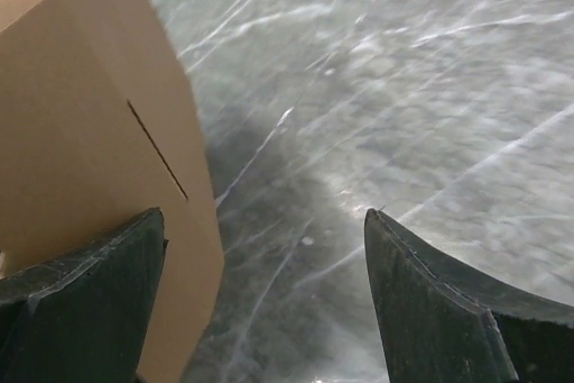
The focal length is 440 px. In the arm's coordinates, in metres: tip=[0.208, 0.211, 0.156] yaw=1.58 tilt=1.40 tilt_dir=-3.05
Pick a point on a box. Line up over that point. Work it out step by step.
Box: pixel (64, 133)
Where the gripper would land: (384, 303)
Offset right in the image: about -0.031 m
Offset up in the image: about 0.011 m
Image right, in the arm's axes = (cos(yaw), sin(yaw)) = (cos(1.58), sin(1.58)) = (-0.009, 1.000)
Image up, in the arm's axes = (-sin(yaw), cos(yaw)) = (-1.000, -0.009)
Move = offset right * image right + offset up * image up = -0.031 * (-0.009, 1.000) + 0.011 * (-1.000, -0.009) = (-0.011, -0.031) m
Goal = tip + move = (0.208, 0.211) + (-0.011, -0.031) = (0.197, 0.180) m
Distance to move = sqrt((-0.011)^2 + (-0.031)^2) = 0.033 m
Lined up before the move (within 0.02 m)? 0.033 >= 0.02, so no
